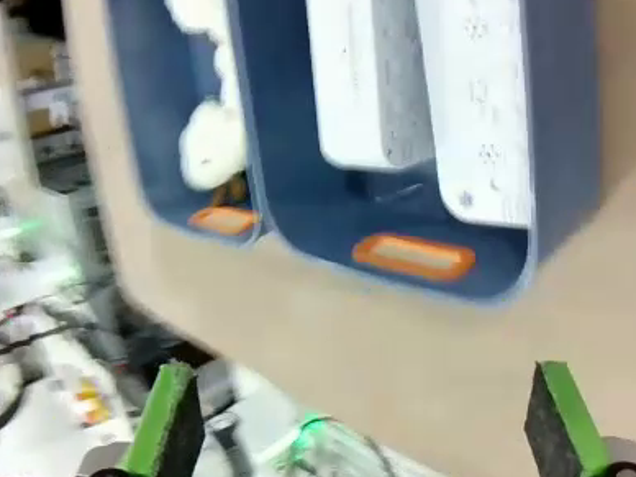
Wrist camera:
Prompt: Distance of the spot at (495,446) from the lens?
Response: I'd say 0.431 m.

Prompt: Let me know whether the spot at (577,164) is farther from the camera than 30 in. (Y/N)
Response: N

